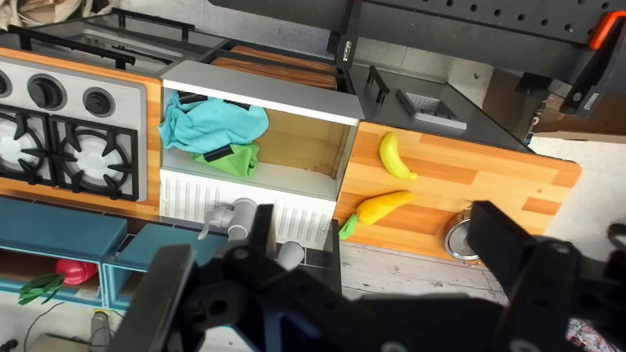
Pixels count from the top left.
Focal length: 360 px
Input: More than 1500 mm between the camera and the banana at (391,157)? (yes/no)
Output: No
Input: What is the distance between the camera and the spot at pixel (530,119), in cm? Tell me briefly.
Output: From where the picture was taken, the spot at pixel (530,119) is about 78 cm away.
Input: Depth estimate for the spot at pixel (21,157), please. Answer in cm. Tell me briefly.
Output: Seen from the camera, the spot at pixel (21,157) lies at a depth of 66 cm.
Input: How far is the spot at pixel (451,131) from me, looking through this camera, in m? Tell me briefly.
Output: In this image, the depth of the spot at pixel (451,131) is roughly 0.66 m.
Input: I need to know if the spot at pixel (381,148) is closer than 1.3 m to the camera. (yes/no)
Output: Yes
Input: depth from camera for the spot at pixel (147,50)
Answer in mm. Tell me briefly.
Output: The spot at pixel (147,50) appears at a camera distance of 813 mm.
